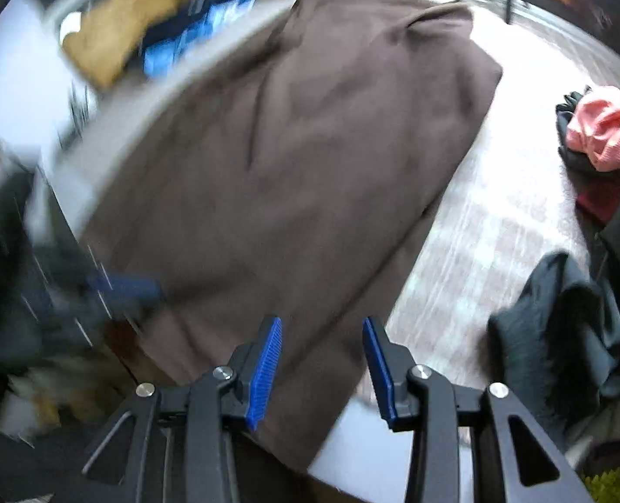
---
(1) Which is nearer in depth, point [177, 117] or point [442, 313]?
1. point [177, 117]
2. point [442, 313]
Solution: 2
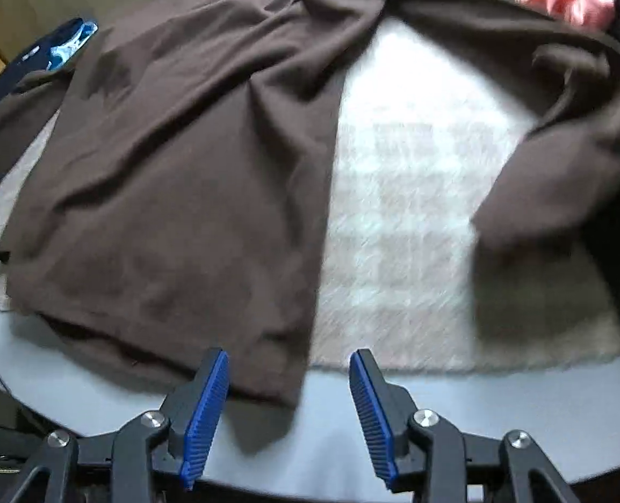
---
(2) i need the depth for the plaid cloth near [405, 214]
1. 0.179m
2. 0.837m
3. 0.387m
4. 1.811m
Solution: 1
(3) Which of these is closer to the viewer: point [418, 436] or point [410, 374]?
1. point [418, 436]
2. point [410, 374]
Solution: 1
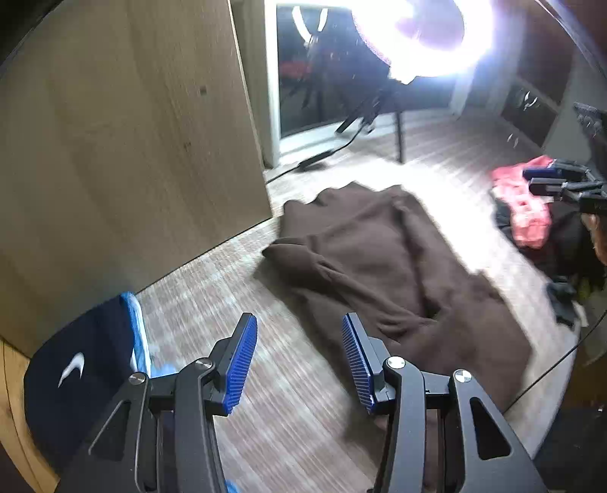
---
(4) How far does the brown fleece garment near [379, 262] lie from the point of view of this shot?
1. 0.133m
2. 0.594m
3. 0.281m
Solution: 3
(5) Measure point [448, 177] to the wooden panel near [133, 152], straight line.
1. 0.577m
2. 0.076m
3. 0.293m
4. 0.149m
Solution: 1
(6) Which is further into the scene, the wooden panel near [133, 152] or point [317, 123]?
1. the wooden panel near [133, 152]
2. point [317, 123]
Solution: 2
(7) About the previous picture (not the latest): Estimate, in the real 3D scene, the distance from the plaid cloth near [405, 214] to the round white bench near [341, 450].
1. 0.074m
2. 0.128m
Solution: 2
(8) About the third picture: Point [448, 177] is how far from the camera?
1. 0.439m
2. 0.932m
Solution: 1
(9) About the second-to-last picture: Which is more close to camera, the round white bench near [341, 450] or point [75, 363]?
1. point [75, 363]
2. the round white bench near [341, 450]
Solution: 2
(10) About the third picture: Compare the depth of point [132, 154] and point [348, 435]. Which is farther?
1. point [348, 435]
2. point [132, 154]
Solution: 1
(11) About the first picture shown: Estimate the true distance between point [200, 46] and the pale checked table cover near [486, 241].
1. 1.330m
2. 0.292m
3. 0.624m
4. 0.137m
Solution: 3
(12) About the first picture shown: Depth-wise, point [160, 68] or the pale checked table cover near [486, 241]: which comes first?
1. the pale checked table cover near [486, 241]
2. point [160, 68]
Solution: 1
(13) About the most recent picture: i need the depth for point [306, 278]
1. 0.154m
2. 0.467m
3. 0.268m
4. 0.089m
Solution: 3
